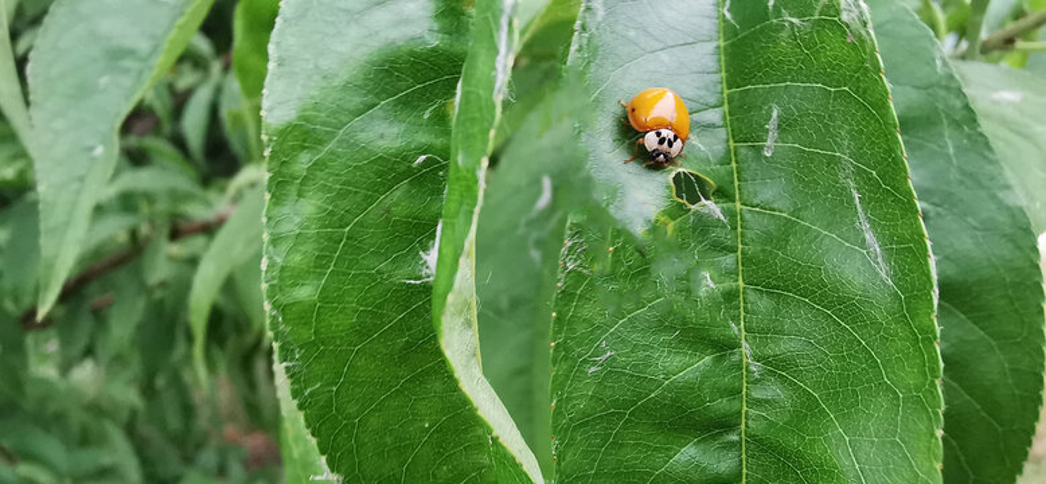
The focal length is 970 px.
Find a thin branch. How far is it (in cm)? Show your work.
Location: (118, 262)
Opposite edges: (19, 319), (231, 209)
Apparent size = √((231 − 19)² + (319 − 209)²) = 239 px
Real size ≈ 6.5 cm
Depth = focal length × real size ÷ apparent size = 970 × 6.5 ÷ 239 = 26.4 cm
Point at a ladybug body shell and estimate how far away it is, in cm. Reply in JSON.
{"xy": [659, 112], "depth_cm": 8.0}
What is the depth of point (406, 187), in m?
0.080
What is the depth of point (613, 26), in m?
0.085
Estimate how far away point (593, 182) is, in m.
0.088
